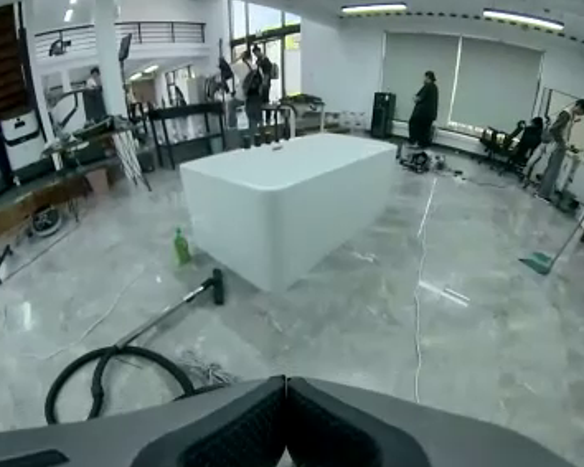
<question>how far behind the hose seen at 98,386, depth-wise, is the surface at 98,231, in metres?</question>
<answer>1.22 m behind.</answer>
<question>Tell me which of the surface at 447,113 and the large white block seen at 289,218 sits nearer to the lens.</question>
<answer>The large white block seen at 289,218 is nearer.</answer>
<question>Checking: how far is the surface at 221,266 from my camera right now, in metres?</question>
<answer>The surface at 221,266 sits about 1.54 m away.</answer>
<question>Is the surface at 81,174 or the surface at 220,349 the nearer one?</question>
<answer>Looks like the surface at 220,349.</answer>
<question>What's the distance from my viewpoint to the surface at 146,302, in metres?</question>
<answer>Roughly 1.25 m from the viewpoint.</answer>
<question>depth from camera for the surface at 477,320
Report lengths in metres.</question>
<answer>Roughly 1.12 m.</answer>
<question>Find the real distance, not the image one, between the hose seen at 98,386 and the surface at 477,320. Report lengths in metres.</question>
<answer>Around 1.85 m.</answer>
